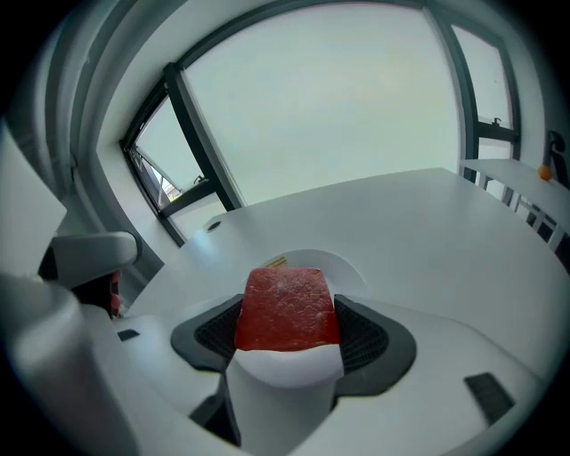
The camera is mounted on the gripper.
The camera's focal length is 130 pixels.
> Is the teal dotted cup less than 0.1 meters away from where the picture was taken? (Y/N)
can't see any teal dotted cup
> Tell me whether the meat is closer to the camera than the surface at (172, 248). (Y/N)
Y
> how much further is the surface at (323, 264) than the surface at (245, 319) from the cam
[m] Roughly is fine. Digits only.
0.08
